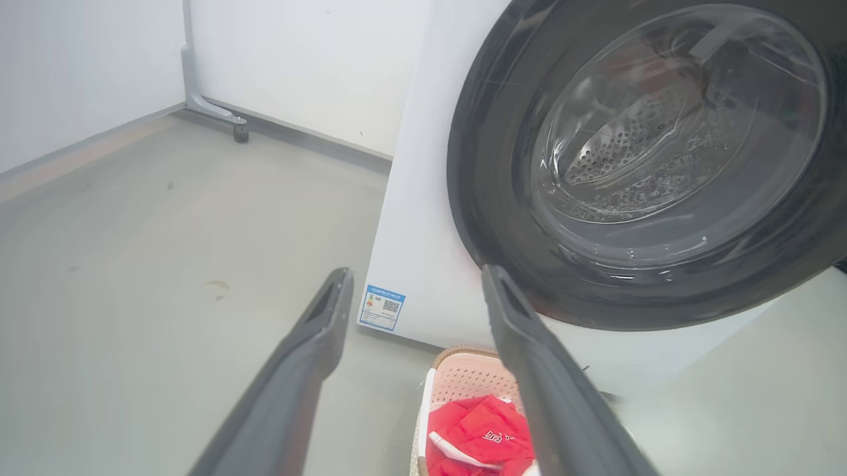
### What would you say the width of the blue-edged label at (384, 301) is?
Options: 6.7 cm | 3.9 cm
6.7 cm

